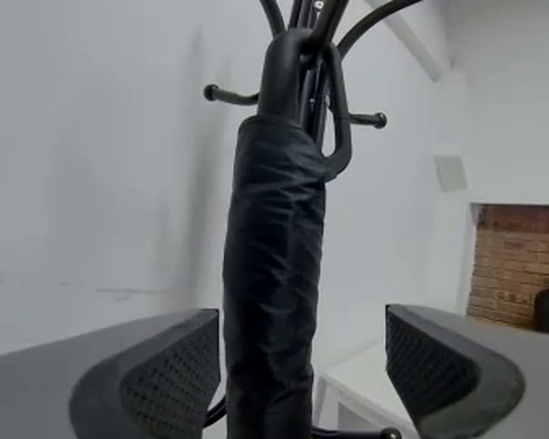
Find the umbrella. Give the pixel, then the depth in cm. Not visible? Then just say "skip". (275, 289), 13.4 cm
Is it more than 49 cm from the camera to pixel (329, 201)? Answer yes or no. Yes.
